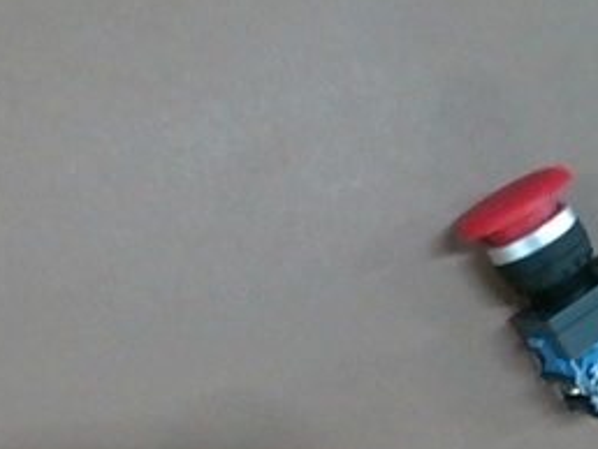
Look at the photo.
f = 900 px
The spot at x=19, y=179 is how far from the camera?
(1) 43.5 cm
(2) 29.4 cm
(3) 64.4 cm
(2) 29.4 cm
The spot at x=555, y=383 is how far from the camera?
(1) 30.6 cm
(2) 65.1 cm
(3) 14.4 cm
(4) 6.8 cm
(1) 30.6 cm
The spot at x=244, y=15 is how far from the camera?
(1) 31.2 cm
(2) 15.6 cm
(1) 31.2 cm
The spot at x=385, y=406 is how far from the camera?
(1) 30.8 cm
(2) 126.1 cm
(3) 255.2 cm
(4) 62.3 cm
(1) 30.8 cm
The spot at x=239, y=355 is how far from the camera?
(1) 30.1 cm
(2) 19.0 cm
(1) 30.1 cm
The spot at x=573, y=123 is how far from the camera?
(1) 4.5 cm
(2) 32.7 cm
(3) 8.8 cm
(4) 16.9 cm
(2) 32.7 cm
How far away does the spot at x=47, y=239 sit from the point where this was shot?
(1) 20.7 cm
(2) 29.4 cm
(2) 29.4 cm
